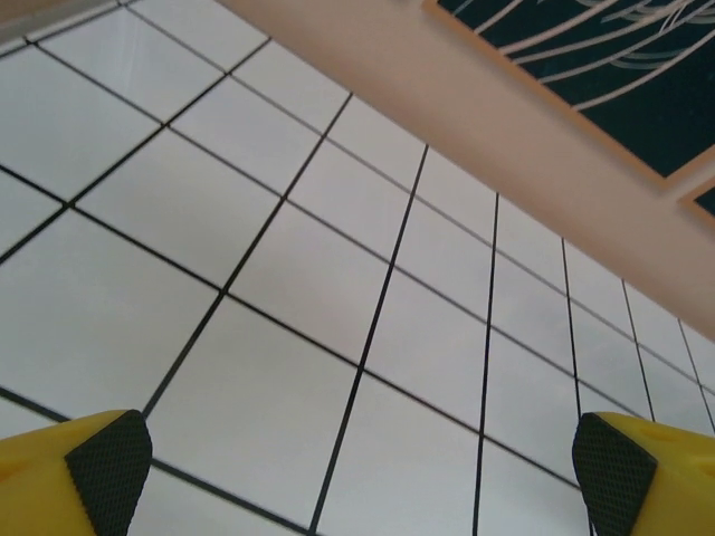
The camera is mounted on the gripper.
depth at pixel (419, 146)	48 cm
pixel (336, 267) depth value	33 cm
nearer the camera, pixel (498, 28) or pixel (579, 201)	pixel (498, 28)
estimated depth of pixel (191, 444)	21 cm
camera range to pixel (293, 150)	38 cm
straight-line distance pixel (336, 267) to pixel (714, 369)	51 cm
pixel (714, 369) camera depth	54 cm
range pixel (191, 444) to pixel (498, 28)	43 cm
